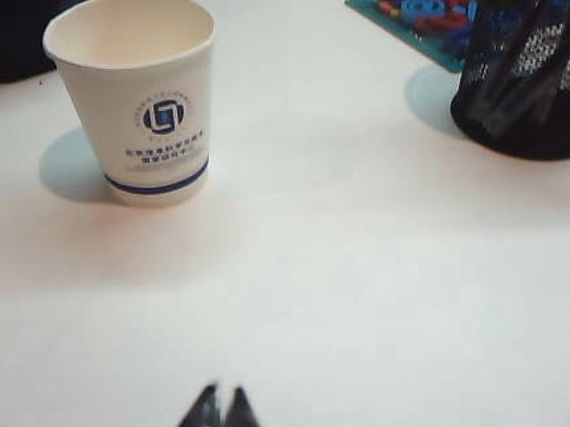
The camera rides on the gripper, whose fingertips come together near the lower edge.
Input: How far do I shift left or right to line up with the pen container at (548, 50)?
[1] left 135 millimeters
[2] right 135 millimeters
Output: 2
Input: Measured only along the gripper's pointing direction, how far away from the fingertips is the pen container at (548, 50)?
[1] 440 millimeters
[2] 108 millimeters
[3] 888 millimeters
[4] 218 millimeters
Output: 4
